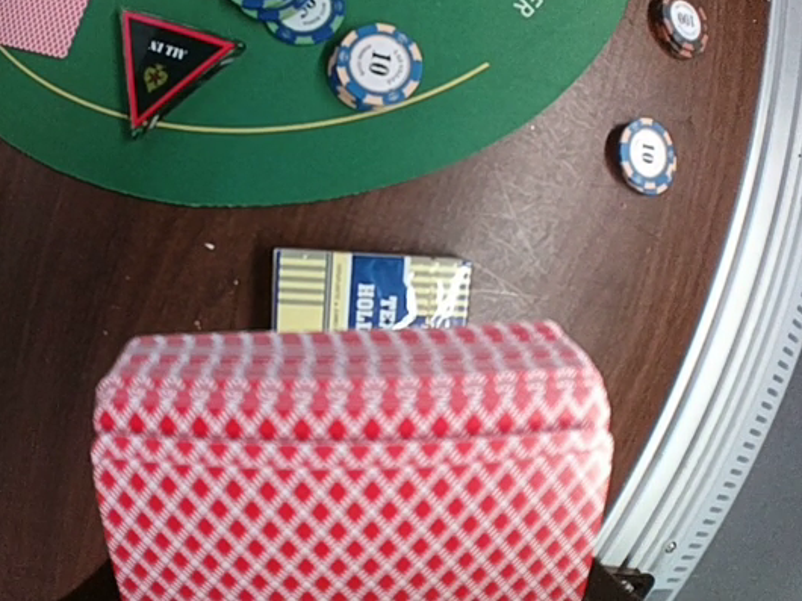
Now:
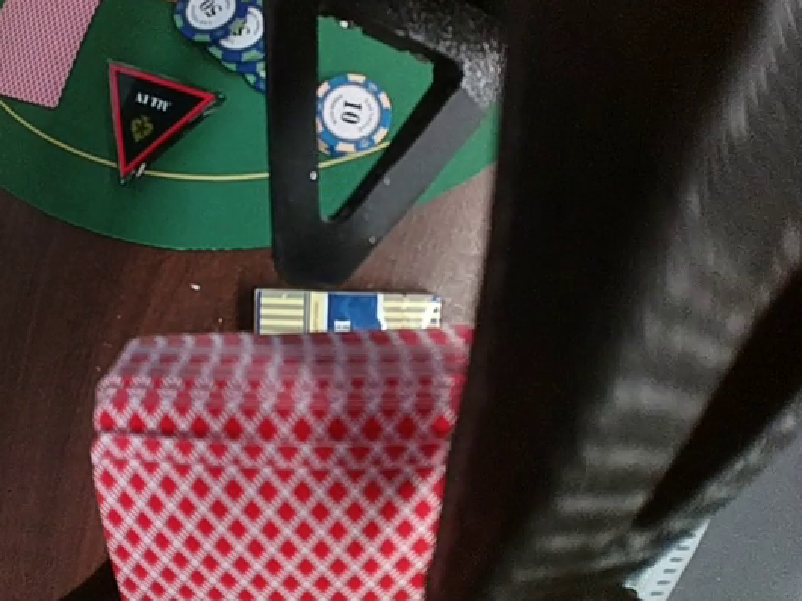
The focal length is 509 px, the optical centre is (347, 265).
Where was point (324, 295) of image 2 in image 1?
[347, 257]
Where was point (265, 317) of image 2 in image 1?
[284, 278]
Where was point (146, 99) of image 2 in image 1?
[160, 47]
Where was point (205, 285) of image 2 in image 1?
[220, 244]
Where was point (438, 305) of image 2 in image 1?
[467, 270]
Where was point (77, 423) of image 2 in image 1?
[82, 391]
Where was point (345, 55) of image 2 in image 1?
[375, 3]
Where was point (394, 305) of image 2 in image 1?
[421, 268]
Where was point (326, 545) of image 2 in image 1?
moved
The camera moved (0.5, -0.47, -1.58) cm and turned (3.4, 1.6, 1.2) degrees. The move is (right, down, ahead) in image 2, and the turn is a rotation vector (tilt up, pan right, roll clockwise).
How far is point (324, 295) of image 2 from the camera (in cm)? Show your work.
Match in image 1: (347, 257)
Lens distortion: small
Corrected for the turn = (347, 257) rotated by (-3.4, -1.6, -1.2) degrees = (333, 287)
Parallax in x = 333 - 324 = 9 px, too small to triangulate
Estimated depth ≈ 24.1 cm
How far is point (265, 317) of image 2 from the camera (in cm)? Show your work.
Match in image 1: (284, 278)
Lens distortion: small
Corrected for the turn = (284, 278) rotated by (-3.4, -1.6, -1.2) degrees = (270, 310)
Parallax in y = 310 - 317 = -7 px, too small to triangulate
Estimated depth ≈ 23.8 cm
